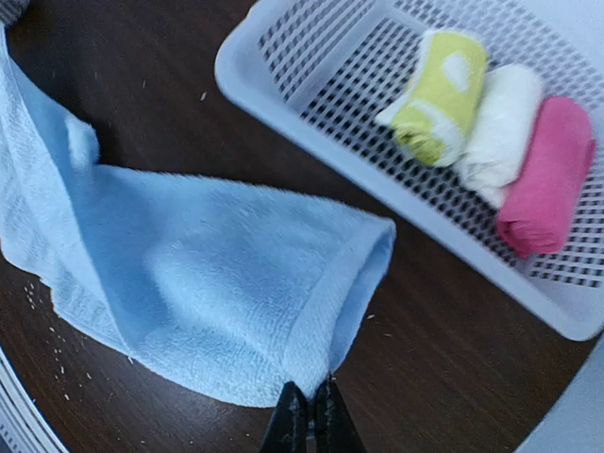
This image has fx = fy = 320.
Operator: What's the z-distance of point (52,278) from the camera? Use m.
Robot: I'd say 0.249 meters.
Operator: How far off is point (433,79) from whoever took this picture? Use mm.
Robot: Looks like 233 millimeters.
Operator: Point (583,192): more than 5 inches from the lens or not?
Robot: yes
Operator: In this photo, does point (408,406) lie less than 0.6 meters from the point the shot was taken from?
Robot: yes
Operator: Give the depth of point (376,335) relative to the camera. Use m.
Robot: 0.265 meters or so.
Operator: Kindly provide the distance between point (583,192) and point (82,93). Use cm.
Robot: Approximately 56.7 centimeters.
